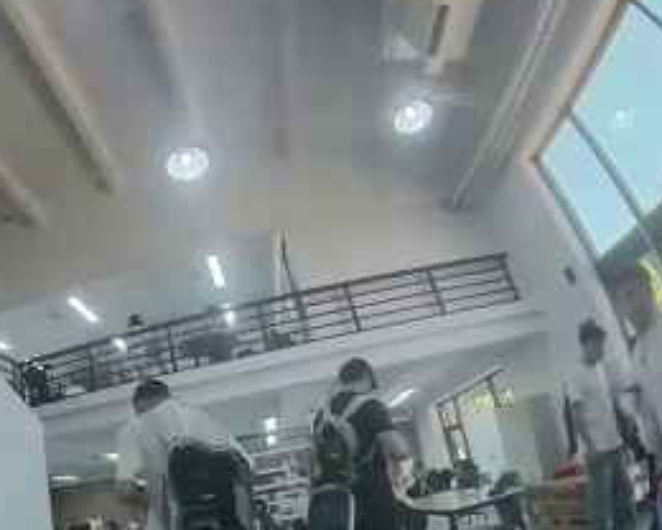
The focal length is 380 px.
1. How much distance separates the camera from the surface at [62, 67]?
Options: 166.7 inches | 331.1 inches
166.7 inches
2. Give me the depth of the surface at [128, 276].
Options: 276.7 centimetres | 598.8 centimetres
598.8 centimetres
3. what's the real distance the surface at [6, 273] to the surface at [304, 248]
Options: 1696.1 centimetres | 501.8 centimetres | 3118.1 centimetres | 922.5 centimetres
501.8 centimetres
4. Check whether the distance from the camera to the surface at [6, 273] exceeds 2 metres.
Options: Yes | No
Yes
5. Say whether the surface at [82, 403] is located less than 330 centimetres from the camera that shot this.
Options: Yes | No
No
